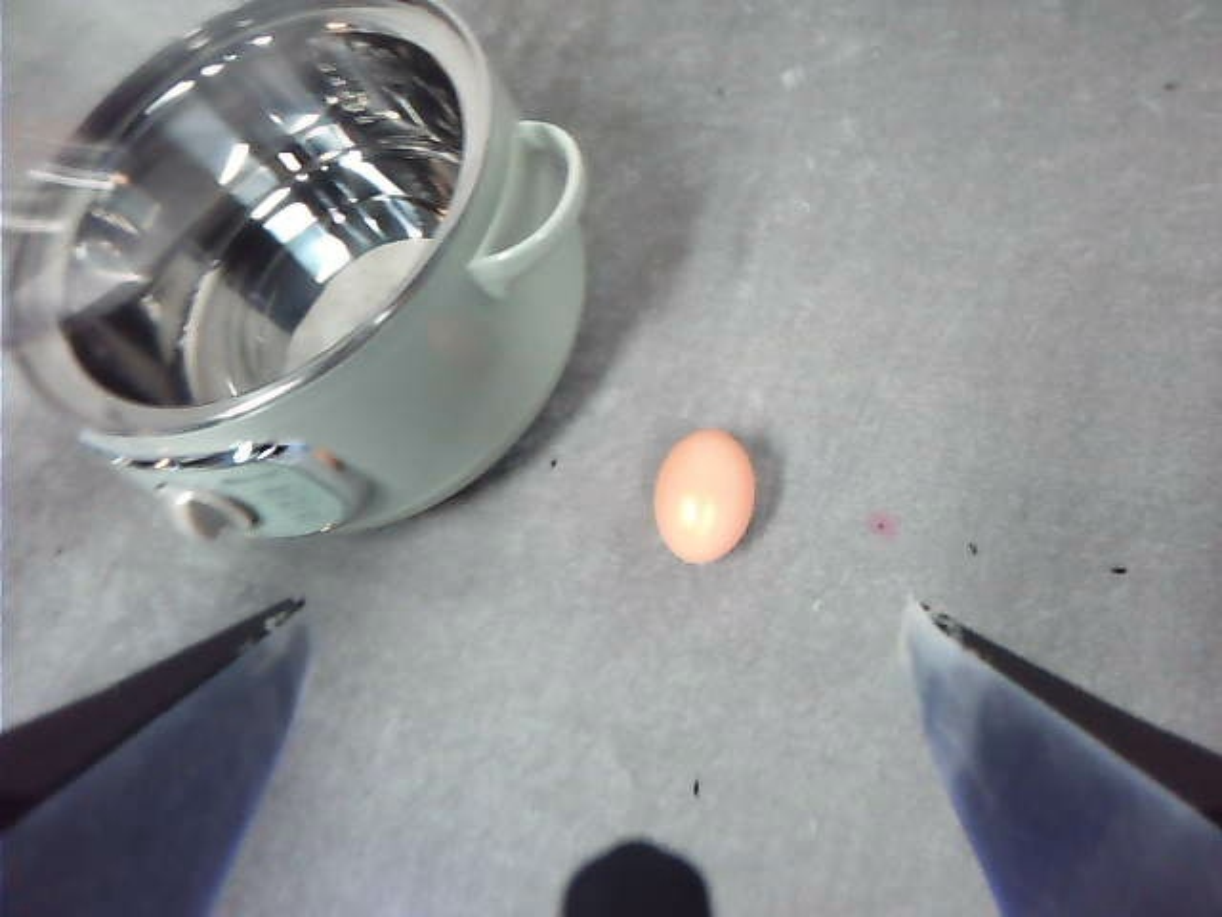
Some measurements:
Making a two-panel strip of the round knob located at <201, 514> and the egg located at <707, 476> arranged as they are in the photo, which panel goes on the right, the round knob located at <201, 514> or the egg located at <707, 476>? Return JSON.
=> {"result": "the egg"}
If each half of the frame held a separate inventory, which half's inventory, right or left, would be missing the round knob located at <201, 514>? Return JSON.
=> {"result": "right"}
